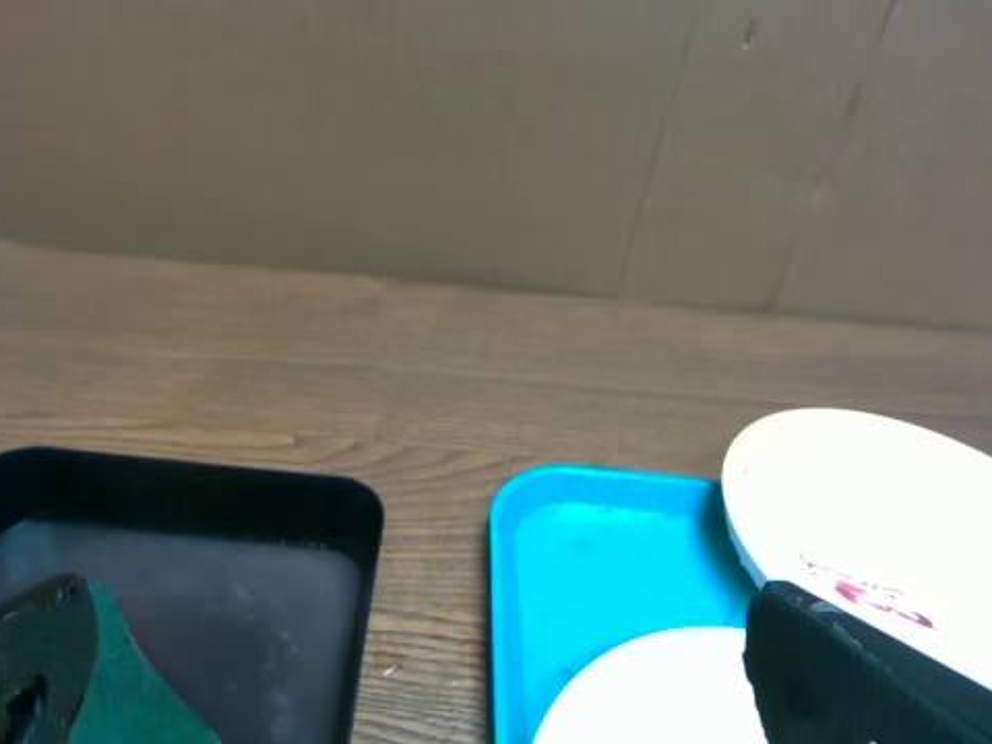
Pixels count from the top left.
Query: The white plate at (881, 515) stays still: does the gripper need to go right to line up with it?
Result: yes
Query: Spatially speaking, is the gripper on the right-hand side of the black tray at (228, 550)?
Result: yes
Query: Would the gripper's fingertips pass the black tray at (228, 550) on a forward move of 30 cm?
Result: yes
